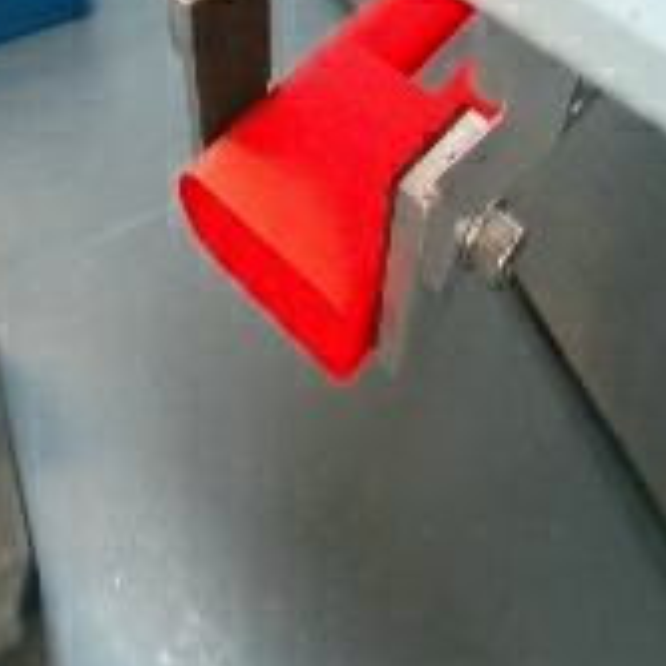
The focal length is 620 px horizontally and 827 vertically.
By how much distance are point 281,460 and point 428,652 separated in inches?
2.80

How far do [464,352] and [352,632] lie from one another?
98 mm

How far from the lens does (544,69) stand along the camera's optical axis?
0.315ft

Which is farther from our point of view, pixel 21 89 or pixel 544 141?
pixel 21 89

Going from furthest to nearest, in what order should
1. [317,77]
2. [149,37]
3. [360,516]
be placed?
[149,37]
[360,516]
[317,77]

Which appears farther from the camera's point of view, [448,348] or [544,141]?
[448,348]

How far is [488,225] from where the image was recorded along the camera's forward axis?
10.9 centimetres

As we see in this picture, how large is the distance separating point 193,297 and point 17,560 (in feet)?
0.338

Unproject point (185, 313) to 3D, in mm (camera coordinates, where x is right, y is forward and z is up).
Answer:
(-62, 255, 6)

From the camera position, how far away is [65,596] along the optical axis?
20.2 cm

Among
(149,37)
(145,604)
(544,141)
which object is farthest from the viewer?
(149,37)

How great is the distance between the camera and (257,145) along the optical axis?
13.8 cm

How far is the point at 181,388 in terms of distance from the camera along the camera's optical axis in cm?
24.0

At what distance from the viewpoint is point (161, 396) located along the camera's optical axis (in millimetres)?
238

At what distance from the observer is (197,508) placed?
0.219 m

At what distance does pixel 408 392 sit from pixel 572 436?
0.063 metres

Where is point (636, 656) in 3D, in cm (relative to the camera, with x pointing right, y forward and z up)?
(10.0, 21.0, -8.0)

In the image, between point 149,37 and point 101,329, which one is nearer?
point 101,329

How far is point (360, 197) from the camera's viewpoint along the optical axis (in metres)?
0.132

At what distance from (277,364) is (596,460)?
124 mm

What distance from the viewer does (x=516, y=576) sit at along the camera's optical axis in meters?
0.218

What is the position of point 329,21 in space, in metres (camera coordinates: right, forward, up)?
(-0.003, 0.346, 0.129)

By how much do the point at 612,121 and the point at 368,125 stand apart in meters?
0.148
